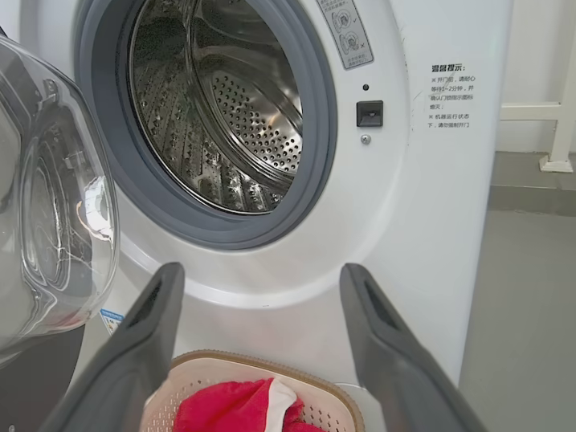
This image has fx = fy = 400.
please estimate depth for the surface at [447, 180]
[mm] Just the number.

348

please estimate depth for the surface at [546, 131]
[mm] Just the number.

1231

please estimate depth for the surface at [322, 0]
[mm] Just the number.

342

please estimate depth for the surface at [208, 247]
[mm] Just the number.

535

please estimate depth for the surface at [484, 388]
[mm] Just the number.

655

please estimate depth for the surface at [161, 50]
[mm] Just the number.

734

